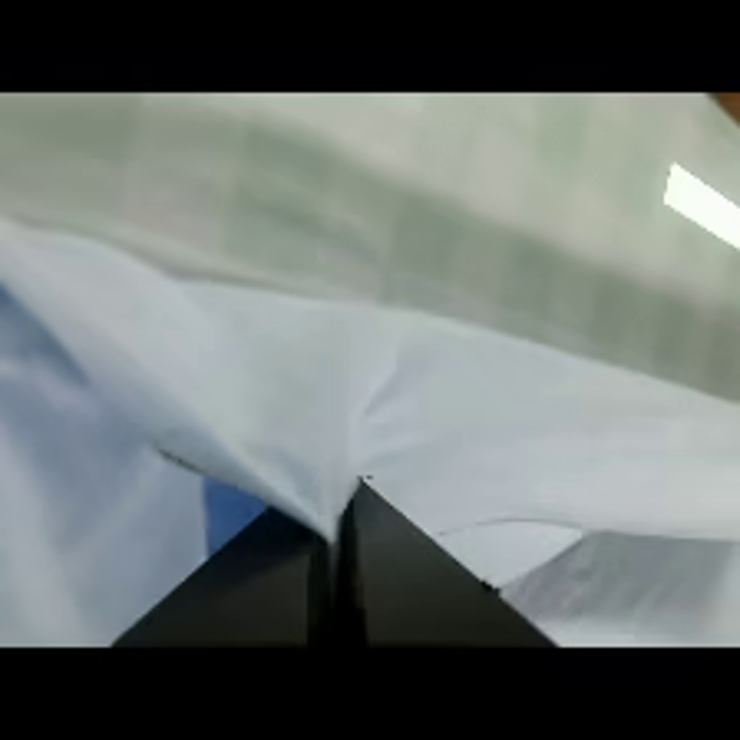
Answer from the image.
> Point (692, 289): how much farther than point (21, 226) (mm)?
265 millimetres
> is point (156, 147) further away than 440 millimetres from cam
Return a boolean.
False
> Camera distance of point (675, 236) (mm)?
469 millimetres
